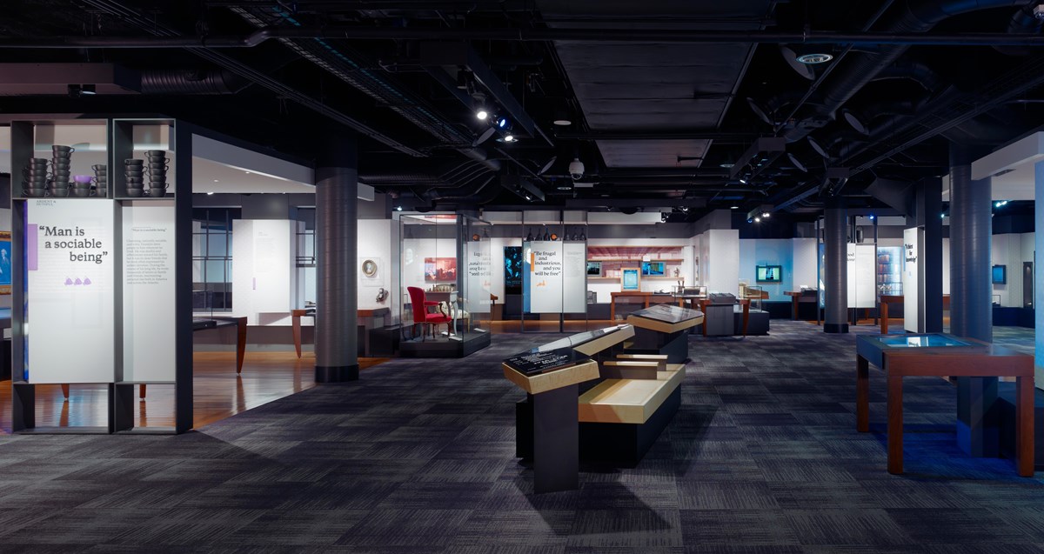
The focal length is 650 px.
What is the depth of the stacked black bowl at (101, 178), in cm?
610.2
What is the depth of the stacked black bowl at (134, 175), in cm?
600.4
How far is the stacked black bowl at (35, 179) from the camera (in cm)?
604.3
